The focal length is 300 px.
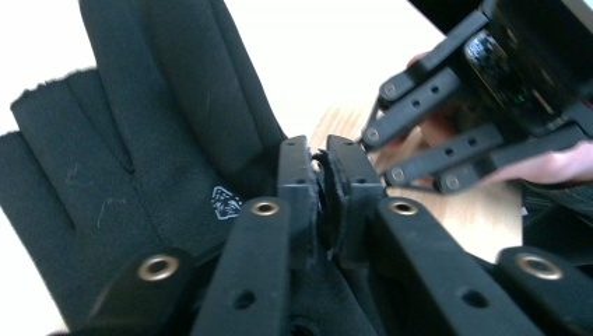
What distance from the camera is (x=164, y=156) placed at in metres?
0.133

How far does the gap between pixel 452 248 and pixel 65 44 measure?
0.180 m

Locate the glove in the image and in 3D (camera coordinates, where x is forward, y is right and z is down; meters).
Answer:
(105, 161), at (0.124, -0.078, -0.003)

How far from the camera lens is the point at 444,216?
217 mm

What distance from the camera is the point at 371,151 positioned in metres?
0.147

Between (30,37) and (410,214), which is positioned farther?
(30,37)

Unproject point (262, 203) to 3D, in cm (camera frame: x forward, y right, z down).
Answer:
(7.8, -0.9, 0.9)

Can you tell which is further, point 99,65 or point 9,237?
point 99,65

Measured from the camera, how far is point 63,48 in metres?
0.143

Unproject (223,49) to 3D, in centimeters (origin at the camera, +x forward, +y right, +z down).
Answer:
(13.0, -3.2, -5.1)

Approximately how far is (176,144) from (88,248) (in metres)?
0.054

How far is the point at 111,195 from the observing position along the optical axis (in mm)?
117

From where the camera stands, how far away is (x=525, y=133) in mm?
121

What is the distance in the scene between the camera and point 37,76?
0.423 ft

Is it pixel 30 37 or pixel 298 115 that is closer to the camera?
pixel 30 37

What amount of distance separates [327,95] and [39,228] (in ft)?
0.573

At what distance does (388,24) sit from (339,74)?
0.405 ft

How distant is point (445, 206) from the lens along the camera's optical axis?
0.223m
